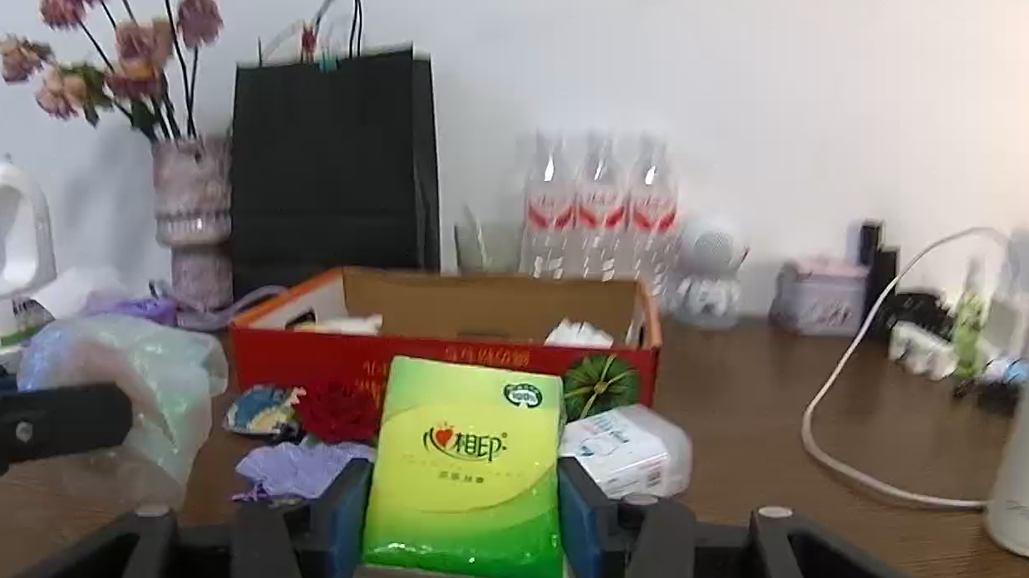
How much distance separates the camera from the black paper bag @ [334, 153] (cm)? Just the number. 70.7
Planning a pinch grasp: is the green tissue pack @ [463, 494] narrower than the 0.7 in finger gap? no
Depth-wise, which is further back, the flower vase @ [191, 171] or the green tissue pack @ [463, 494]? flower vase
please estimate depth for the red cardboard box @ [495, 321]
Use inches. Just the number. 25.7
